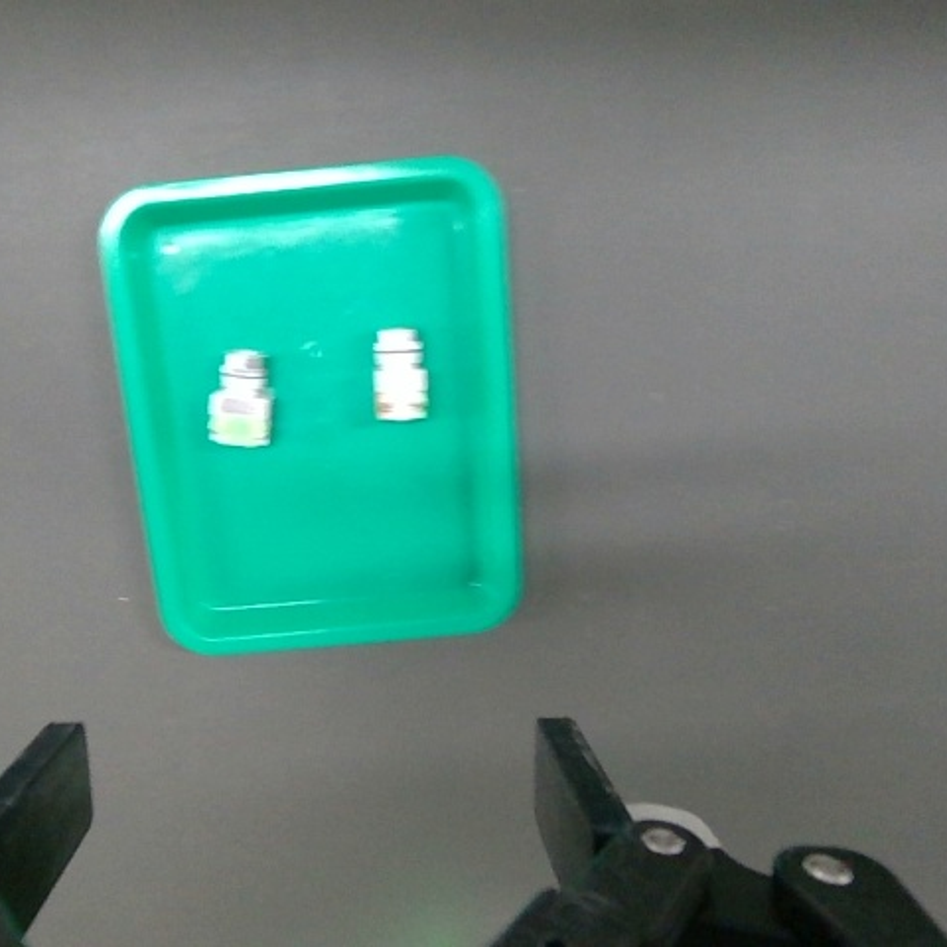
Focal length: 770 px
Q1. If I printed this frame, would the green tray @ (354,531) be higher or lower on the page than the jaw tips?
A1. higher

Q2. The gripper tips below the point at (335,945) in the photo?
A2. no

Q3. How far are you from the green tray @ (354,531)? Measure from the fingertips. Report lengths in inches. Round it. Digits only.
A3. 16

